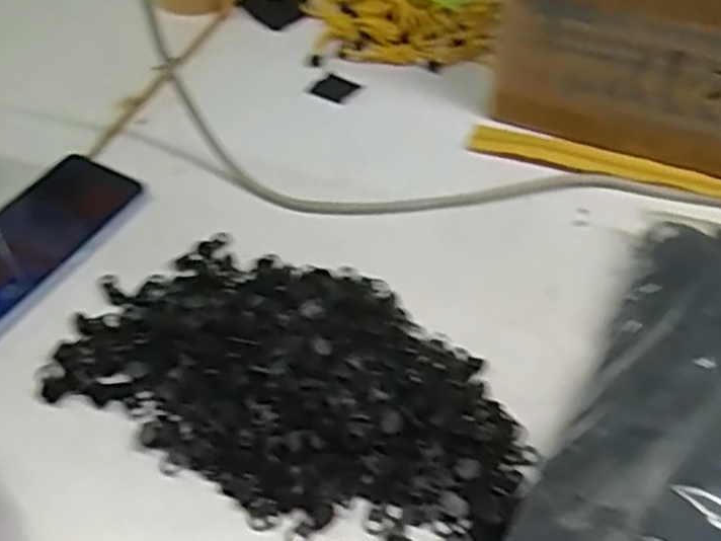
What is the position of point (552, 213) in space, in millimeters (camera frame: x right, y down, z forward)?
(135, -40, 531)

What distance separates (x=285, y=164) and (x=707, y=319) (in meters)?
0.30

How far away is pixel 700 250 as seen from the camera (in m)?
0.45

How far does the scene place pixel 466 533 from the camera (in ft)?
1.25

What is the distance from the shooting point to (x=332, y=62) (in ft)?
2.12

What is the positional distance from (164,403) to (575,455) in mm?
221

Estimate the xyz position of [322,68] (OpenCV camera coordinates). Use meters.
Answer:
(-0.032, -0.170, 0.637)

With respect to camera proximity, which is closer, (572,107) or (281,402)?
(281,402)

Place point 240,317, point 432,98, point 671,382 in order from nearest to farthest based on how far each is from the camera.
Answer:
point 671,382 < point 240,317 < point 432,98

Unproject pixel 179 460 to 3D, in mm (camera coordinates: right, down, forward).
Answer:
(-96, 101, 405)

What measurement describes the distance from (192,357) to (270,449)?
0.07 metres

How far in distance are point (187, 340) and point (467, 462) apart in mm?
169

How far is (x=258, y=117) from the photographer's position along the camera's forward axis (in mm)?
586

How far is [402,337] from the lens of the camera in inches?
17.84

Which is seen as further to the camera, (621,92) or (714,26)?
(621,92)

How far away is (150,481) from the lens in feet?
1.31

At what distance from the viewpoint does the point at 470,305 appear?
47.8cm

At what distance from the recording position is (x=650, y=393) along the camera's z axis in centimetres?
38.1

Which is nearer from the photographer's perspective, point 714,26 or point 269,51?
point 714,26

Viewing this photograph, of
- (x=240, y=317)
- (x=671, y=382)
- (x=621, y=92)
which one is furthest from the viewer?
(x=621, y=92)

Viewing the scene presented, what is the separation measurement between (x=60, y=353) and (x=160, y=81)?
0.28 m

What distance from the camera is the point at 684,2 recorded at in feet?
1.55

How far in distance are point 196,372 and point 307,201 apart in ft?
0.53
